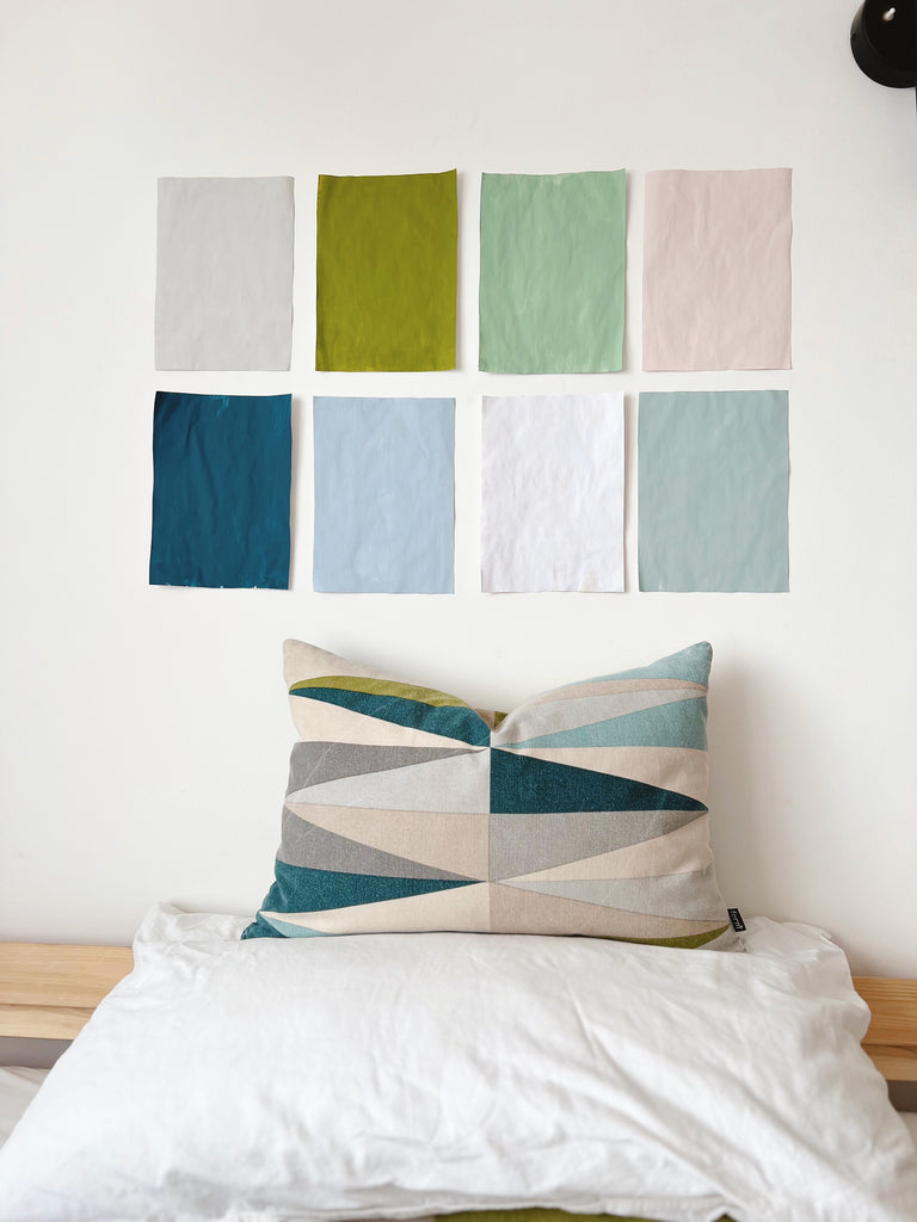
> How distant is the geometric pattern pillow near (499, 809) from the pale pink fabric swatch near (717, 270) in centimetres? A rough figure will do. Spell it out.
Eighty-seven centimetres.
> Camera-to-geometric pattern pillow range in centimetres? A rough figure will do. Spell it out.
One hundred sixty-four centimetres.
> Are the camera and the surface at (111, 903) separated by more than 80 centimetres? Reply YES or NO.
YES.
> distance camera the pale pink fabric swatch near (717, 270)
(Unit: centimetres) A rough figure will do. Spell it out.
One hundred eighty-seven centimetres.
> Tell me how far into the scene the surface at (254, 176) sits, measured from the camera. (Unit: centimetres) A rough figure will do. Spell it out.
One hundred ninety-three centimetres.
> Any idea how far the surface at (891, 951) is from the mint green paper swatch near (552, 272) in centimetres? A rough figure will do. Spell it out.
One hundred thirteen centimetres.
